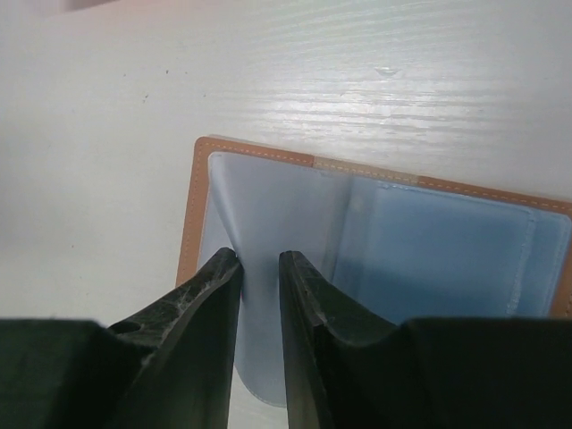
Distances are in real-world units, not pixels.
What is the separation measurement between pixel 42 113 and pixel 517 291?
26.0cm

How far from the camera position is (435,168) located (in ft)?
0.483

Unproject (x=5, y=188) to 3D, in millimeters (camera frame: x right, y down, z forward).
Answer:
(-187, -18, 245)

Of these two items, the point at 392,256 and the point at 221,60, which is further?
the point at 221,60

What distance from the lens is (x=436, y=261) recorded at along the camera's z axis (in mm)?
147

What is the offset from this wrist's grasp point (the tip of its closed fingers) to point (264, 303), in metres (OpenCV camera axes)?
(0.000, 0.022, 0.023)

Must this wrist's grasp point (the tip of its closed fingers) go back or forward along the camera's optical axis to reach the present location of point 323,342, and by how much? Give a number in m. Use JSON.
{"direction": "back", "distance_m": 0.087}

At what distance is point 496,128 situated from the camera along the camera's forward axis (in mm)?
139

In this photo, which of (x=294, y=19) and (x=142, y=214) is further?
(x=142, y=214)

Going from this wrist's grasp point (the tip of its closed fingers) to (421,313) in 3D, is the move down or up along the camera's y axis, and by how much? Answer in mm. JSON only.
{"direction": "down", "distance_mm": 20}

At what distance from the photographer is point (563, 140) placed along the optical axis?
0.132 m

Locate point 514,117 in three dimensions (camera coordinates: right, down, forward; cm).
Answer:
(7.9, -3.4, 13.6)

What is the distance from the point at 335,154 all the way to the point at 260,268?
0.060 m

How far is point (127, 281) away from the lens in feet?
0.692

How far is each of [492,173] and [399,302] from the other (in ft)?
0.192

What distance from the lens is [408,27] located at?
0.480ft

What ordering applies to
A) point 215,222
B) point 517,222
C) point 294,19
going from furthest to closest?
point 215,222, point 294,19, point 517,222

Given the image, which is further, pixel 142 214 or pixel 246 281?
pixel 142 214

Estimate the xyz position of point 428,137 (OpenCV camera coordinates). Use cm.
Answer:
(5.3, -2.9, 14.7)

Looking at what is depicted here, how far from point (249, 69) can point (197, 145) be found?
43mm

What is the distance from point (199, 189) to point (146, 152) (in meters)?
0.039

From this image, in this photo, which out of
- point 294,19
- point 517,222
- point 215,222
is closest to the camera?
point 517,222

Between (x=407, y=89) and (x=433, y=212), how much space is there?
47mm

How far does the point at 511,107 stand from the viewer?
5.37 inches

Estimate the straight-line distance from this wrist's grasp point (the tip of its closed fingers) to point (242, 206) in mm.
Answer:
35

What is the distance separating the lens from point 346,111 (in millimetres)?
158

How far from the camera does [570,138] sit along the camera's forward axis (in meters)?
0.131
